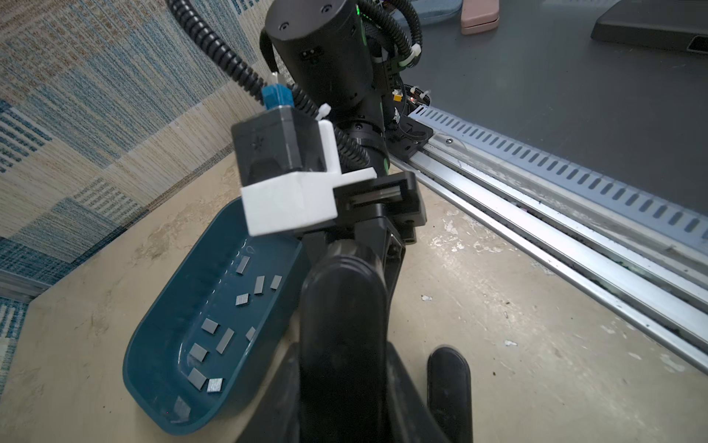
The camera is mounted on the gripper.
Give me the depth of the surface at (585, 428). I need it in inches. About 7.5 inches.
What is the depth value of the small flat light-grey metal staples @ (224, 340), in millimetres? About 316 millimetres.
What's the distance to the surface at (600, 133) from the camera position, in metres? About 0.314 metres.
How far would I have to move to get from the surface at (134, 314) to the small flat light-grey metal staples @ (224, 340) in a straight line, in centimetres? About 20.6 centimetres.
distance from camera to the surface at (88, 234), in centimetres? About 56.9 centimetres.
